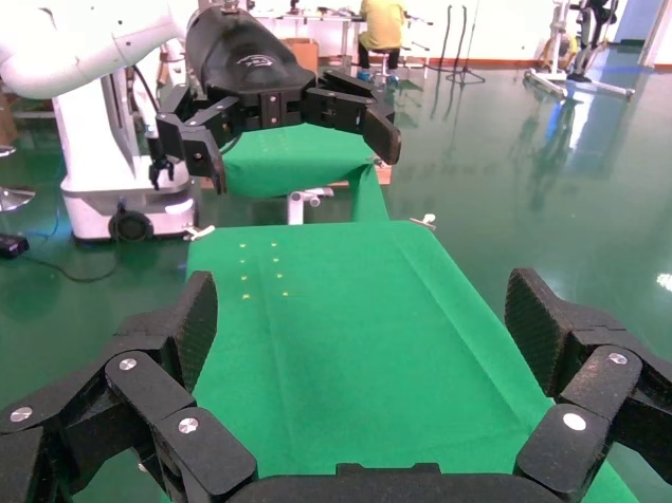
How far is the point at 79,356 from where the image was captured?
55.66 inches

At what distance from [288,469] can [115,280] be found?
1417mm

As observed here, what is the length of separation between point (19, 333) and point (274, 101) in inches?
62.59

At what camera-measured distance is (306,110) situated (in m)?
0.322

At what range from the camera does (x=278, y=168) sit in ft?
4.788

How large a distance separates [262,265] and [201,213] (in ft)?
4.611

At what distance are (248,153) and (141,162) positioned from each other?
72.8 centimetres

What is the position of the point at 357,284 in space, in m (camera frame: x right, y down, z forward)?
(0.041, 0.066, 0.912)

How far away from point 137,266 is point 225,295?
1113mm

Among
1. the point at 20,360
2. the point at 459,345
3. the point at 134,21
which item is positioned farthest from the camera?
the point at 20,360

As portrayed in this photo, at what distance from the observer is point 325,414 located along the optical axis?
65.0 centimetres

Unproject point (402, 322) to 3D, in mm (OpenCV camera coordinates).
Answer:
(118, 127, 822)

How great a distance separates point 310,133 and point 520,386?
1.168 m

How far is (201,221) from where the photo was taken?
2193mm

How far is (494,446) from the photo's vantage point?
615mm

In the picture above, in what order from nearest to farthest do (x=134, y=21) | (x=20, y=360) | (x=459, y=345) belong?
(x=134, y=21), (x=459, y=345), (x=20, y=360)

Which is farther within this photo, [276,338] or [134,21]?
[276,338]

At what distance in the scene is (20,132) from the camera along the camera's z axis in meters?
3.060

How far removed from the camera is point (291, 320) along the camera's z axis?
818 millimetres

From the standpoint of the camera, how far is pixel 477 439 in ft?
2.050

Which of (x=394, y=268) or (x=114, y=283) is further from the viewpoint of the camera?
(x=114, y=283)

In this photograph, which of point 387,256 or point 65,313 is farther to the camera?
point 65,313

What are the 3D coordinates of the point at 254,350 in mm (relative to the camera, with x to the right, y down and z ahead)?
(-134, 162, 753)
